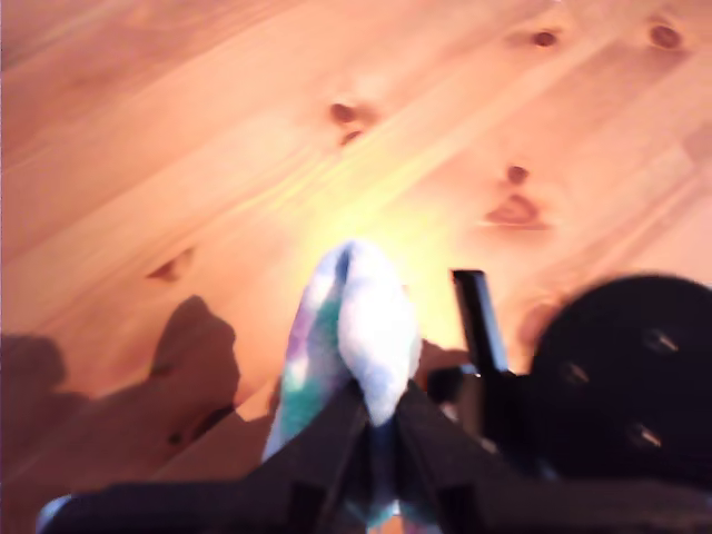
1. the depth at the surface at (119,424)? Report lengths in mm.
282
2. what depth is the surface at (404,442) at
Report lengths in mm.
98
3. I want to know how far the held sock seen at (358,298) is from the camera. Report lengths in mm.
114
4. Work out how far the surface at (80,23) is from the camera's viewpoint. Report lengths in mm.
295
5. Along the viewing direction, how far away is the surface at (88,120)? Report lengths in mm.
292
